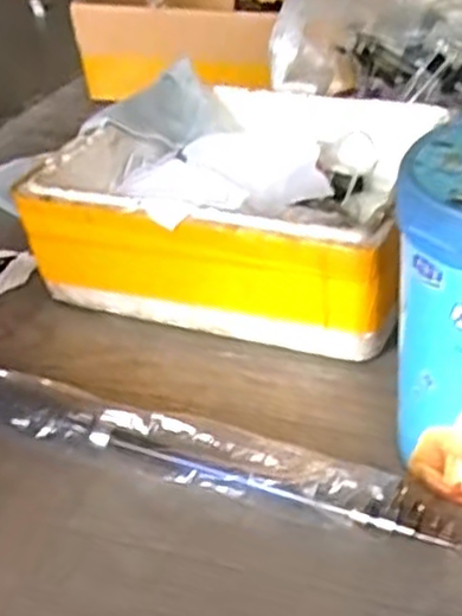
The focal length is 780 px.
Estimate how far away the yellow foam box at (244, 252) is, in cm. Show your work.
Edges: (11, 195), (399, 271)
Real size ≈ 31.9 cm
Size in the image = sqrt((399 - 11)^2 + (271 - 195)^2) = 395 px
Depth = focal length * real size / size in the image = 780 * 31.9 / 395 = 63.0 cm
